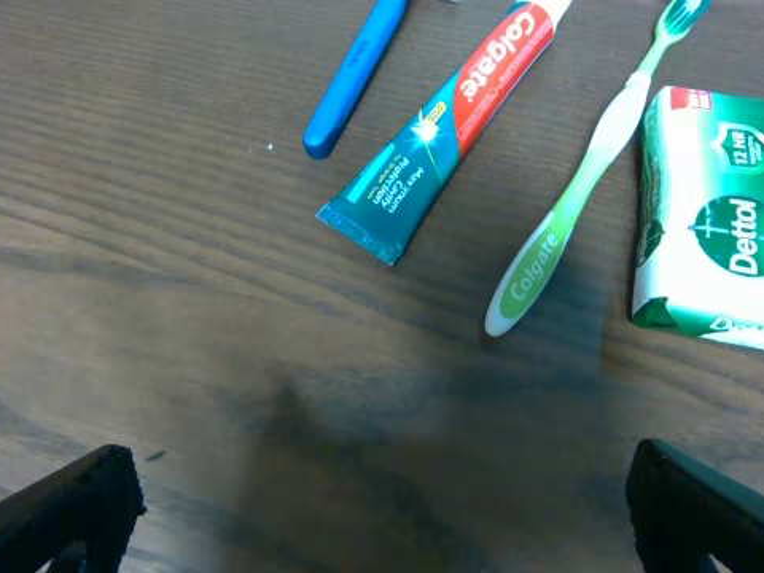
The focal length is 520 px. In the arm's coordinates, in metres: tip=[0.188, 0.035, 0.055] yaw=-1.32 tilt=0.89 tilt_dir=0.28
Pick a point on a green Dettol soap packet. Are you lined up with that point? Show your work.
Green Dettol soap packet: at (742, 257)
Going straight down, the gripper lands at: (372, 492)
Offset right in the picture ≈ 0.110 m
Offset up in the picture ≈ 0.063 m
Picture right, in the arm's axes = (cos(yaw), sin(yaw)) = (cos(-1.32), sin(-1.32)) = (0.248, -0.969)
Picture up, in the arm's axes = (-sin(yaw), cos(yaw)) = (0.969, 0.248)
Move = offset right · picture right + offset up · picture up = 0.110 · (0.248, -0.969) + 0.063 · (0.969, 0.248) = (0.088, -0.091) m
New position = tip + move = (0.188, 0.035) + (0.088, -0.091) = (0.276, -0.056) m
Distance to move = √(0.088² + (-0.091)²) = 0.127 m
Lined up (within 0.02 m)? 0.127 ≥ 0.02, so no
